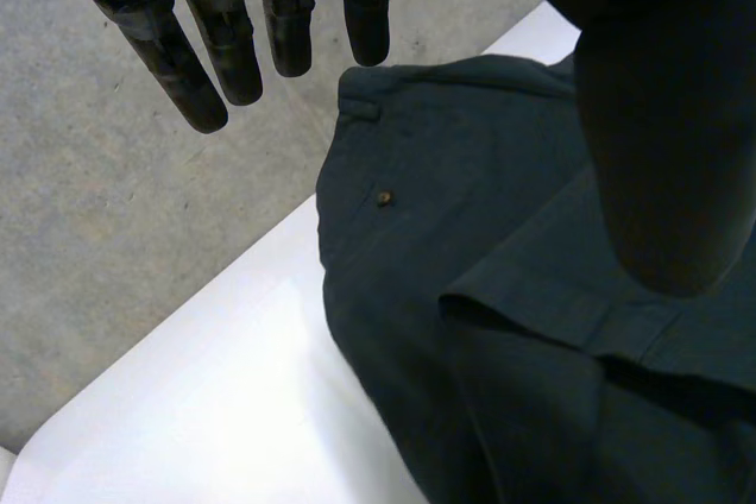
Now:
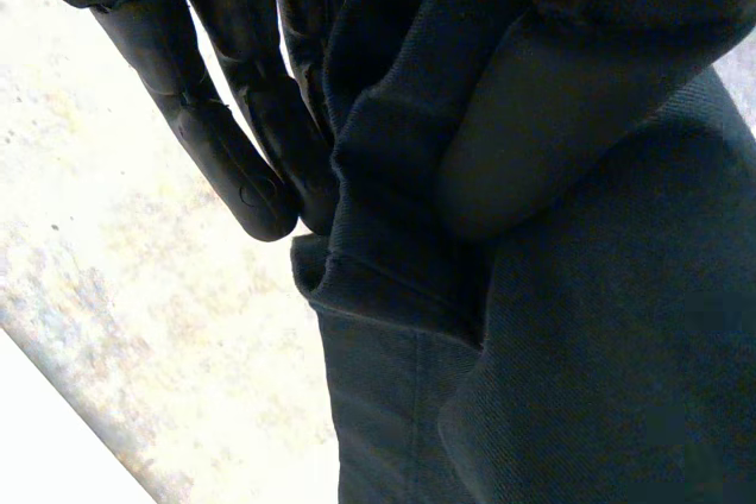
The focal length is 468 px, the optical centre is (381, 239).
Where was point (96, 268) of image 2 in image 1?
out of view
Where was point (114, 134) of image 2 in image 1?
out of view
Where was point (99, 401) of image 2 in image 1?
out of view
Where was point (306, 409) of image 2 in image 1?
[132, 285]
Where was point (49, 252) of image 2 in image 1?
out of view
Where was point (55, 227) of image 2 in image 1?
out of view
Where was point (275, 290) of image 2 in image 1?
[65, 146]
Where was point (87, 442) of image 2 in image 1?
out of view
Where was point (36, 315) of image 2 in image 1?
out of view
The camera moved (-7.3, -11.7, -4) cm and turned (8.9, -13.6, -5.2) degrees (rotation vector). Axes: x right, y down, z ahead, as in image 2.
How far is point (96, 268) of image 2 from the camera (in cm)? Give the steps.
In image 1: out of view, so can't triangulate
Estimated depth: about 60.5 cm
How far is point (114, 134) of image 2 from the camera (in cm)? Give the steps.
In image 1: out of view, so can't triangulate
Estimated depth: about 59.6 cm
